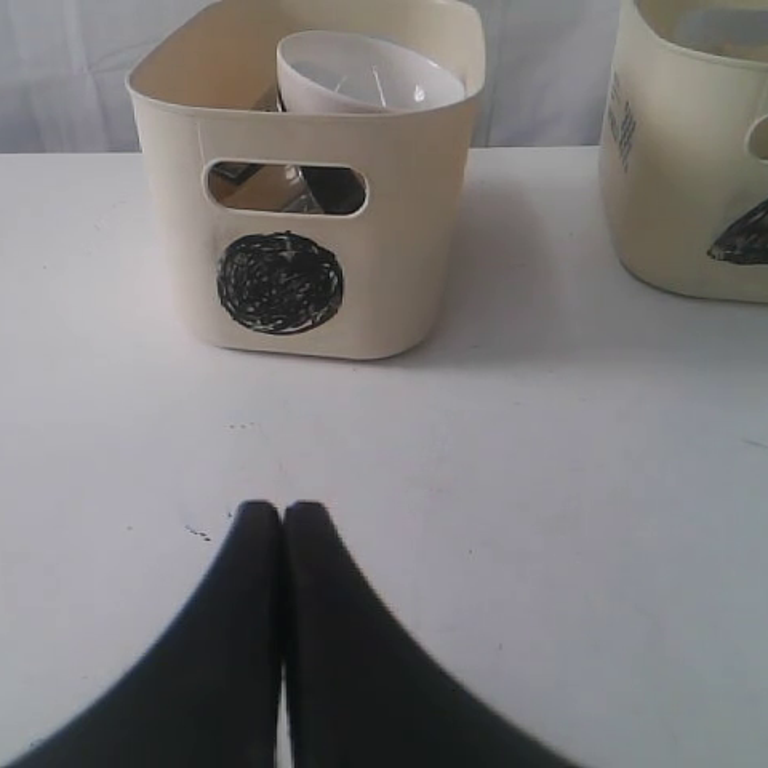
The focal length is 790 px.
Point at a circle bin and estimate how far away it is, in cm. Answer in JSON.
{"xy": [303, 284], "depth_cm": 40.4}
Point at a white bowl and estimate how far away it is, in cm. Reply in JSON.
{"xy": [332, 72], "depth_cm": 48.0}
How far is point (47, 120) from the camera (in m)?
0.75
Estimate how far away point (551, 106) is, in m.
0.74
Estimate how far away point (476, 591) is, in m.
0.31
